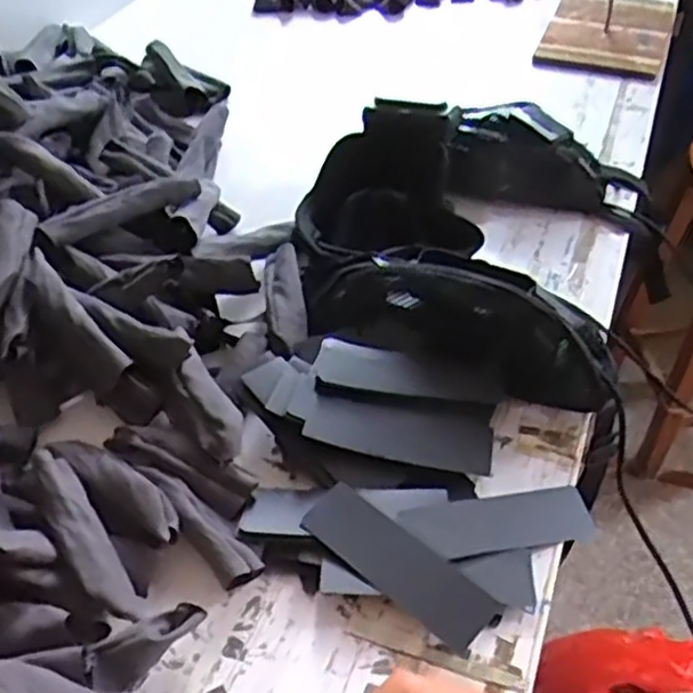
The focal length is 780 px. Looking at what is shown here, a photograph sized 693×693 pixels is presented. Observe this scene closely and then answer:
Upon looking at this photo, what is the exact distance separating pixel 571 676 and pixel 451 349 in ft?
1.985

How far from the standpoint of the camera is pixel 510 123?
0.914 m

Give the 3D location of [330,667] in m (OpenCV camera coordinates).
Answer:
(-0.010, 0.212, 0.516)

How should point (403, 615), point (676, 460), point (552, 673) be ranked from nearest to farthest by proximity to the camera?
1. point (403, 615)
2. point (552, 673)
3. point (676, 460)

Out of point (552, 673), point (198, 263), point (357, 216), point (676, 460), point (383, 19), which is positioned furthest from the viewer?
point (676, 460)

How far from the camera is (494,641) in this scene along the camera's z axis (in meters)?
0.523

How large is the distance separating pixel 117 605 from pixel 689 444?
4.210 feet

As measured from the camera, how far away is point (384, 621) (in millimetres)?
534

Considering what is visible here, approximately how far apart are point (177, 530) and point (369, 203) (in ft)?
1.415

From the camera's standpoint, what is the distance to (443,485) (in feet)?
2.001

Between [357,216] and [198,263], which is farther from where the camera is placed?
[357,216]

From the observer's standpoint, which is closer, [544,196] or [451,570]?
[451,570]

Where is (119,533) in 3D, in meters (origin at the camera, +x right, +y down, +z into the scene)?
(-0.161, 0.133, 0.563)

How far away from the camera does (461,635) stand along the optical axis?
522 millimetres

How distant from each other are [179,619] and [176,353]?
0.699ft

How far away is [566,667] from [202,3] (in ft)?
4.077

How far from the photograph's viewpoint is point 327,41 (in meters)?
1.314

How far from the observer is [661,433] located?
147.2cm

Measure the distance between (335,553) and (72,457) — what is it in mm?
215

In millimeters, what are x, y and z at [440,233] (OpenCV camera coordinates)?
(99, -120, 827)

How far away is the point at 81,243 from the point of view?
74.8 cm

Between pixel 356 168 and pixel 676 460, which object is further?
pixel 676 460

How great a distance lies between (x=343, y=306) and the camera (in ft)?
2.364
